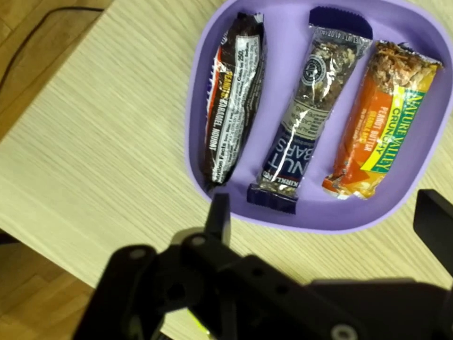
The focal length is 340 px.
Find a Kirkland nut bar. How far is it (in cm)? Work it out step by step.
Pixel: (304, 118)
Opposite edges: (277, 210), (339, 30)
Span in the image = sqrt((339 - 277)^2 + (210 - 30)^2) = 190 px
Physical span ≈ 14.5 cm
Distance = focal length * physical span / span in the image = 340 * 14.5 / 190 = 25.9 cm
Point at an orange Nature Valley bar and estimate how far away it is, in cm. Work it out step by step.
Pixel: (377, 127)
Opposite edges: (340, 198), (410, 50)
Span in the image = sqrt((410 - 340)^2 + (198 - 50)^2) = 164 px
Physical span ≈ 12.0 cm
Distance = focal length * physical span / span in the image = 340 * 12.0 / 164 = 24.9 cm
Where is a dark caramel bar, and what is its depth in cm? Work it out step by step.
Pixel: (236, 94)
Opposite edges: (209, 96), (258, 105)
Span in the image = sqrt((258 - 209)^2 + (105 - 96)^2) = 50 px
Physical span ≈ 3.7 cm
Distance = focal length * physical span / span in the image = 340 * 3.7 / 50 = 25.2 cm
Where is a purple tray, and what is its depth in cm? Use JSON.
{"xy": [281, 47], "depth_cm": 25.1}
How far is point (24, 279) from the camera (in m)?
1.352
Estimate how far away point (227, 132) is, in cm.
25.5
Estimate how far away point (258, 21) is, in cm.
22.1
